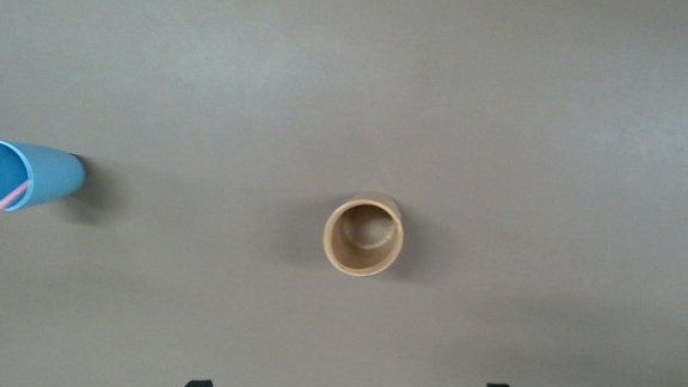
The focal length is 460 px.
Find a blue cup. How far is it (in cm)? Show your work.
Pixel: (38, 174)
Opposite edges: (43, 146), (43, 202)
Apparent span = 202 − 146 = 56 px
True span ≈ 6.8 cm
Distance from the camera = focal length × true span / apparent span = 460 × 6.8 / 56 = 55.9 cm
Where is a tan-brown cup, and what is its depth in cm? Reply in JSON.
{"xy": [364, 237], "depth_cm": 59.4}
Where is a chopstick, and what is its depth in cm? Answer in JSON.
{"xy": [14, 192], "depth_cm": 49.9}
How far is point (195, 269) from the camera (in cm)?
61.8
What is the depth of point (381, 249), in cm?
57.0
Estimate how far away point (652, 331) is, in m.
0.61
